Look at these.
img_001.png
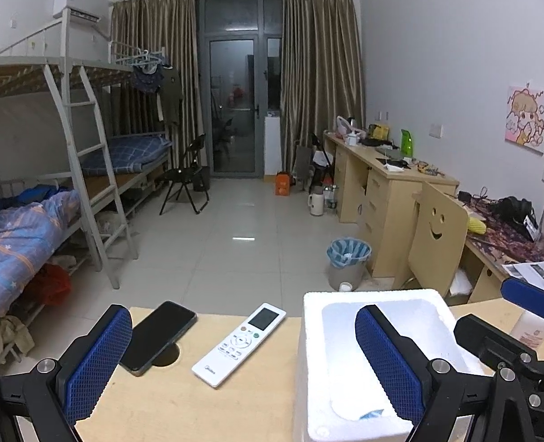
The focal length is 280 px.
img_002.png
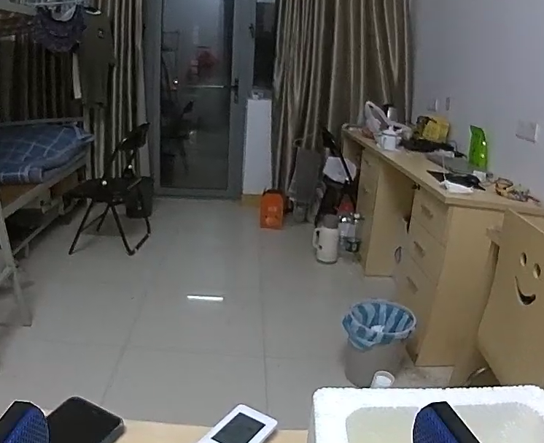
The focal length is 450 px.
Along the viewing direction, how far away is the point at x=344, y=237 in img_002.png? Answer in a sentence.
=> The point at x=344, y=237 in img_002.png sits 2.77m from the camera.
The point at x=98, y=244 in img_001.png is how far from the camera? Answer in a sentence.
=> The z-distance from the camera to the point at x=98, y=244 in img_001.png is 1.42m.
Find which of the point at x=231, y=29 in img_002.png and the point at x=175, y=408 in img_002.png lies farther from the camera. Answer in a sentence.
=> Of the point at x=231, y=29 in img_002.png and the point at x=175, y=408 in img_002.png, the one sitting further away is the point at x=231, y=29 in img_002.png.
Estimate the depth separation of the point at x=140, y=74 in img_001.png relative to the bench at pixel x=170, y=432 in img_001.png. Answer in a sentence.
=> From the viewpoint, the point at x=140, y=74 in img_001.png is farther than the bench at pixel x=170, y=432 in img_001.png by approximately 1.86m.
